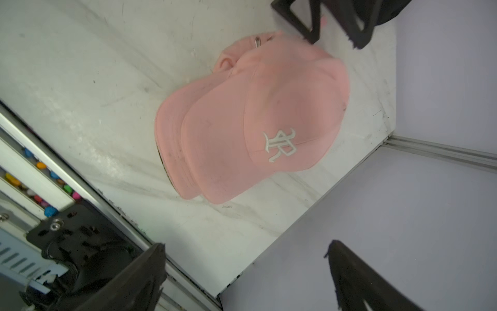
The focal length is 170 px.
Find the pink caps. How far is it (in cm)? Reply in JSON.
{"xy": [253, 115], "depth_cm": 21.5}
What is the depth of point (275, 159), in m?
0.222
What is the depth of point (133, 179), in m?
0.261
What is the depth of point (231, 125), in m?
0.219
